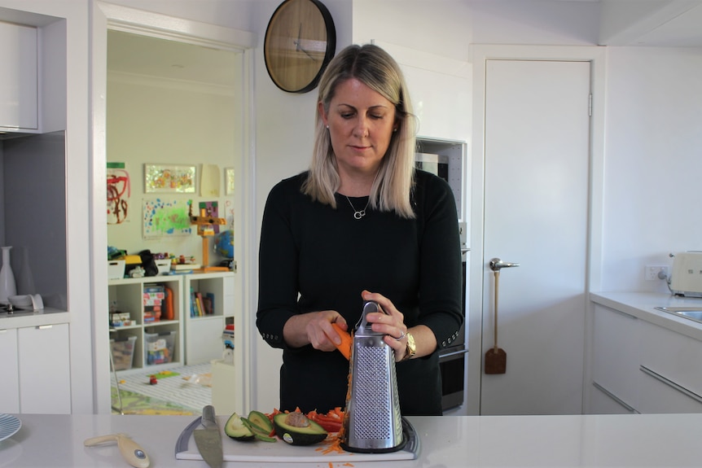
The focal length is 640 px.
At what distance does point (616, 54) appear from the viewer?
3.25m

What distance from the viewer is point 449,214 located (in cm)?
149

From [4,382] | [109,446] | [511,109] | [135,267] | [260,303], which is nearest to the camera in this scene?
[109,446]

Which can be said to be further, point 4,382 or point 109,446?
point 4,382

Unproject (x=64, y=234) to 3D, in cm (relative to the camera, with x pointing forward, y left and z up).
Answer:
(248, 112, 0)

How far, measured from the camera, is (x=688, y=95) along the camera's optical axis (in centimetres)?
326

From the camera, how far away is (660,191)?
3.29 metres

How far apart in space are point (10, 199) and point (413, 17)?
6.39 feet

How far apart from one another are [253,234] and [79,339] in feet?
3.08

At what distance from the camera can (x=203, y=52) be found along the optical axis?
15.5 ft

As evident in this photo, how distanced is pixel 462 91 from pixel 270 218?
168 centimetres

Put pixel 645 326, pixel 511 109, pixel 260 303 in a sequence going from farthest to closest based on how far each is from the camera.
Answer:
pixel 511 109 → pixel 645 326 → pixel 260 303

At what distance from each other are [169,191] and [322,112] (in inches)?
177

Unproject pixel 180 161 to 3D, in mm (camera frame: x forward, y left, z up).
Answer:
(5809, 1557, 661)

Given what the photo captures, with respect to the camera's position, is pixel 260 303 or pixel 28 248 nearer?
pixel 260 303

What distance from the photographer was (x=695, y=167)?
10.7ft

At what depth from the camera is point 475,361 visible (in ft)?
10.6

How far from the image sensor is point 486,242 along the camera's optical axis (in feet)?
10.5

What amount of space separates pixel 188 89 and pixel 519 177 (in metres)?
3.71

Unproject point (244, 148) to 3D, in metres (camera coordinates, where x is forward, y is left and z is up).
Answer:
(3.13, 0.52, 0.42)

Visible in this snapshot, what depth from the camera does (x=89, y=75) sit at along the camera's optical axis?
251 cm

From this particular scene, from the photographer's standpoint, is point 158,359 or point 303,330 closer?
point 303,330

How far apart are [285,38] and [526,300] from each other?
1.76 metres
